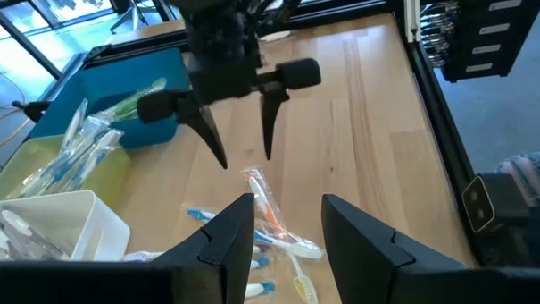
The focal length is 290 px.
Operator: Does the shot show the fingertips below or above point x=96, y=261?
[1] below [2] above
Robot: 2
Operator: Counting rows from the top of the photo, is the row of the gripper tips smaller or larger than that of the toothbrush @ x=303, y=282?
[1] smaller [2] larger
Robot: 1
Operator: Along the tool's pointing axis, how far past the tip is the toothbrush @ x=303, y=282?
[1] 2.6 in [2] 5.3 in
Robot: 2
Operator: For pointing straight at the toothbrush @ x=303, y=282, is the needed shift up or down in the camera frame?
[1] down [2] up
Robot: 1
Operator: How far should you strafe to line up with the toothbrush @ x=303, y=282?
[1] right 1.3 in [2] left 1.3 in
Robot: 1
